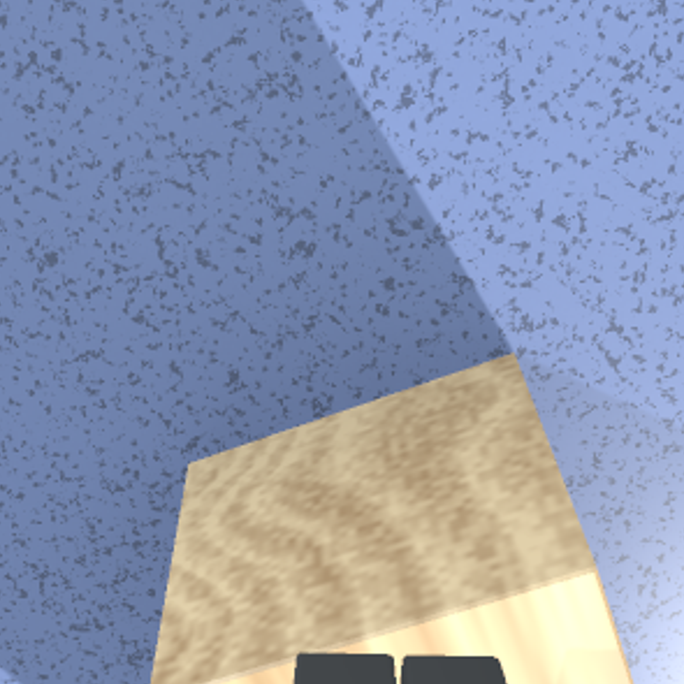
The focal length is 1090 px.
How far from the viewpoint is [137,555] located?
0.636 ft

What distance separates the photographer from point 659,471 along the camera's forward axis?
18.9 centimetres

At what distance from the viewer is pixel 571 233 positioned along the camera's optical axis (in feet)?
0.558

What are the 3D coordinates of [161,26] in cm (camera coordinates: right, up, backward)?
(-2.5, 4.4, -15.5)

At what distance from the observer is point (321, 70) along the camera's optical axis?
159 millimetres

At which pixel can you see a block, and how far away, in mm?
(404, 571), 138 mm

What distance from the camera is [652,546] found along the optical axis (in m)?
0.196

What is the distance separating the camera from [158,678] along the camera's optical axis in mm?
137

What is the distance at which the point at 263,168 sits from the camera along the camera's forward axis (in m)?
0.164

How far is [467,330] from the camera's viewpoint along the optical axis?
0.177 meters

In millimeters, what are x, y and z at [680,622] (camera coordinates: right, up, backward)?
(64, -53, -204)
